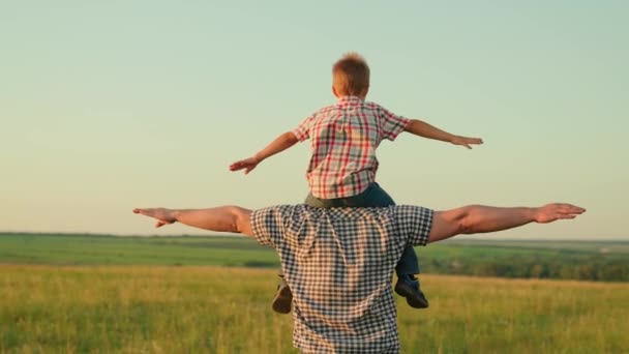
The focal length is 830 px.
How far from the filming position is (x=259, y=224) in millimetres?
6301

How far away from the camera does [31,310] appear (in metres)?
15.5

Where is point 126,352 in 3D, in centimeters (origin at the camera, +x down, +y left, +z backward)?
(236, 253, -1121)

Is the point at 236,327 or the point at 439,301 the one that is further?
the point at 439,301

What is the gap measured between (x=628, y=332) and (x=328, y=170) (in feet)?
30.3

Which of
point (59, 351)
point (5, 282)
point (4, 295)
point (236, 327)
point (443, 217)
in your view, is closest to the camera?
point (443, 217)

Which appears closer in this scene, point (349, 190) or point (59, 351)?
point (349, 190)

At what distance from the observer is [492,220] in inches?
238

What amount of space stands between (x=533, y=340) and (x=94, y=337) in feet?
22.2

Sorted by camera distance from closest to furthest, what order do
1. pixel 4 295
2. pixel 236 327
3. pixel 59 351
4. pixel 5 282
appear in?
pixel 59 351 → pixel 236 327 → pixel 4 295 → pixel 5 282

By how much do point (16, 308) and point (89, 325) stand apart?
264cm

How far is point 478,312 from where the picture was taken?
16.6 m

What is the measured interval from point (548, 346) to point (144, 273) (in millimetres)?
17457

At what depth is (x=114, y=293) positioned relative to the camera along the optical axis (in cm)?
1898

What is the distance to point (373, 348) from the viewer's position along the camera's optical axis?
6250 mm

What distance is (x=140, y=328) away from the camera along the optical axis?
13789 mm

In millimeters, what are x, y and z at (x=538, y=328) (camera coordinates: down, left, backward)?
(2647, -3912, -14555)

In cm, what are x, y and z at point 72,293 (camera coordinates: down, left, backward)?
(257, 533, -1838)

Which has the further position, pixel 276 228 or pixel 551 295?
pixel 551 295

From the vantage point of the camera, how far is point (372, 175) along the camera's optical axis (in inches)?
251

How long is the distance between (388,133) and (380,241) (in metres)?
0.91

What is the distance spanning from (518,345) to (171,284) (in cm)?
1210

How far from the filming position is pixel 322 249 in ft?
20.3
